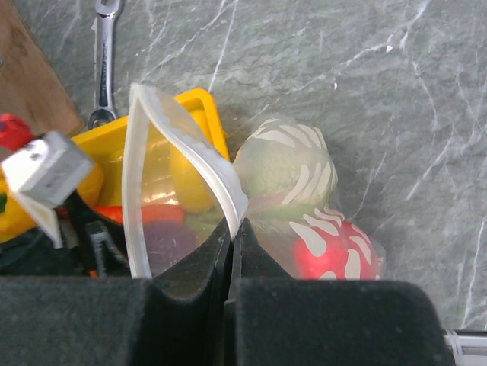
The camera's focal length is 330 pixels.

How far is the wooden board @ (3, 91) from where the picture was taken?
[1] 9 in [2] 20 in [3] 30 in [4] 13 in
[2] 20 in
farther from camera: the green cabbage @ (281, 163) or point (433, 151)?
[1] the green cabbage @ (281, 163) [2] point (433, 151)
[2] point (433, 151)
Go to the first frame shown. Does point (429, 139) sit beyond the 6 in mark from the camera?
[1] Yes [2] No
[1] Yes
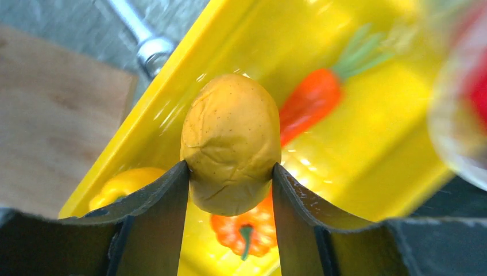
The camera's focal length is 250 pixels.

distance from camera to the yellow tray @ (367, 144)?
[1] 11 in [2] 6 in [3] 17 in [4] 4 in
[1] 11 in
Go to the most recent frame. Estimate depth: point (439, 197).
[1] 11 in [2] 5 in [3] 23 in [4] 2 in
[1] 11 in
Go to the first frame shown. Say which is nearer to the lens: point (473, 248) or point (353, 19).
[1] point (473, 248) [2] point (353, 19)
[1] point (473, 248)
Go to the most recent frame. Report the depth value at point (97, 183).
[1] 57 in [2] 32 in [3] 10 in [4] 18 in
[3] 10 in
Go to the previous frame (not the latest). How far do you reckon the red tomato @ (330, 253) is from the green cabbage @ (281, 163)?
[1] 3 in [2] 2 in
[1] 3 in
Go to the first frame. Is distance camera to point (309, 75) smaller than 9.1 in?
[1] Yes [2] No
[2] No
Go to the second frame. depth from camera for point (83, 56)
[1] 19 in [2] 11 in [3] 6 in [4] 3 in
[2] 11 in
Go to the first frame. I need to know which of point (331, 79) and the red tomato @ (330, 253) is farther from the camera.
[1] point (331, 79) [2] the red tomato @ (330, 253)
[1] point (331, 79)
